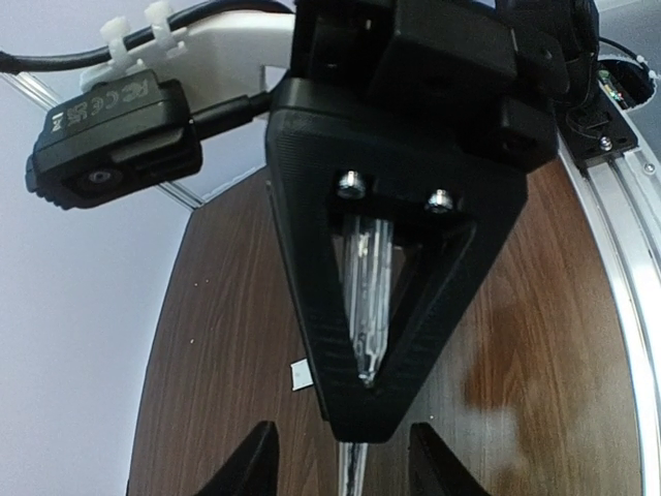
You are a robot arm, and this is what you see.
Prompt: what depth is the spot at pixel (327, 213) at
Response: approximately 3.2 inches

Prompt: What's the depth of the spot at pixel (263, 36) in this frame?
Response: approximately 2.9 inches

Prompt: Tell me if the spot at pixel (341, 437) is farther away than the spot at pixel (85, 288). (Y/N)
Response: N

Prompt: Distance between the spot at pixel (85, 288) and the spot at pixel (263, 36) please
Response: approximately 26.0 inches

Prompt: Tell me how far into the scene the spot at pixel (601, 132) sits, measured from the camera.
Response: approximately 9.6 inches

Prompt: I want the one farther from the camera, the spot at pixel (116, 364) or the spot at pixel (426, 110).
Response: the spot at pixel (116, 364)

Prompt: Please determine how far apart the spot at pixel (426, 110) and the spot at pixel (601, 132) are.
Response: approximately 11.5 inches

